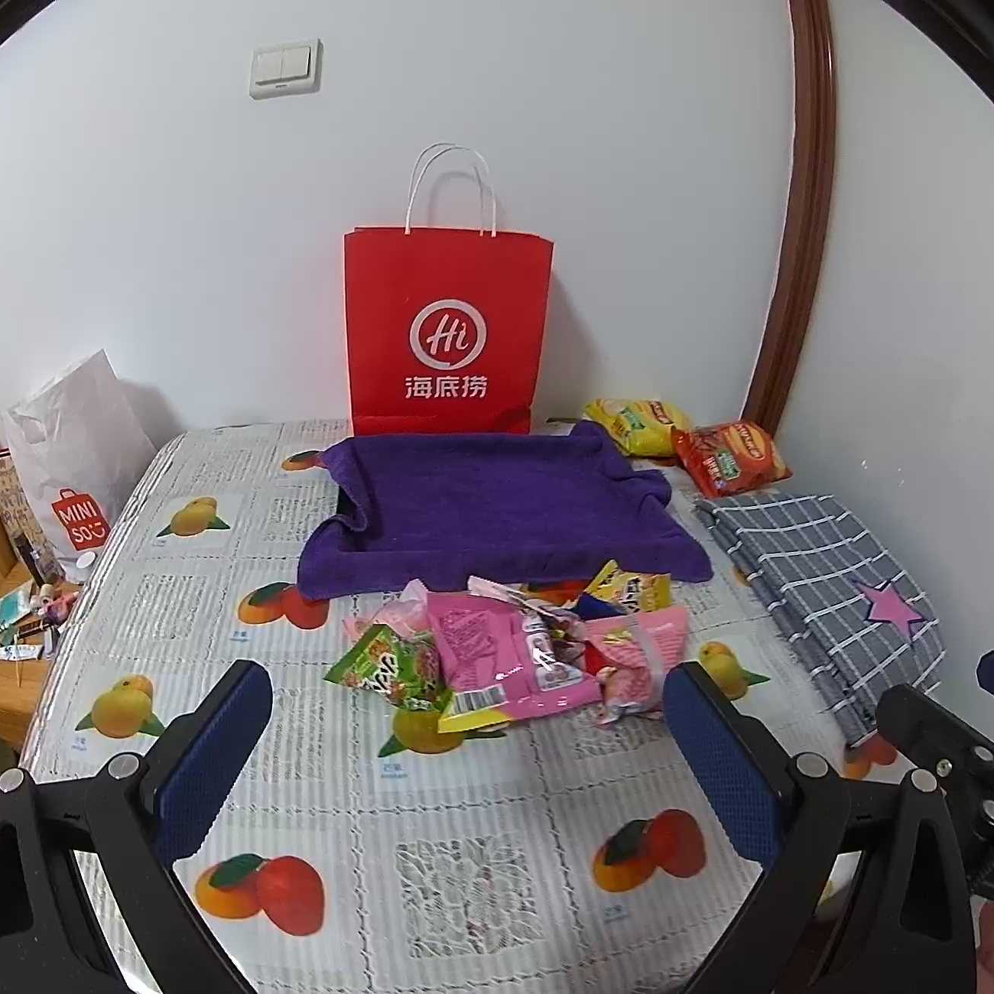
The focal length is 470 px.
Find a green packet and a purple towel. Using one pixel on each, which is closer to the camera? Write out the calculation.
Green packet: at (397, 667), depth ~ 29.4 cm
Purple towel: at (439, 508), depth ~ 49.2 cm
Compare the depths: 29.4 < 49.2
Closer to the camera: green packet
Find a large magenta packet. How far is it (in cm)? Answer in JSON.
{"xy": [498, 681], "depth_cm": 28.4}
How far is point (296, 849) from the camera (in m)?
0.22
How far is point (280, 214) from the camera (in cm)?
46.0
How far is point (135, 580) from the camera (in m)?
0.38
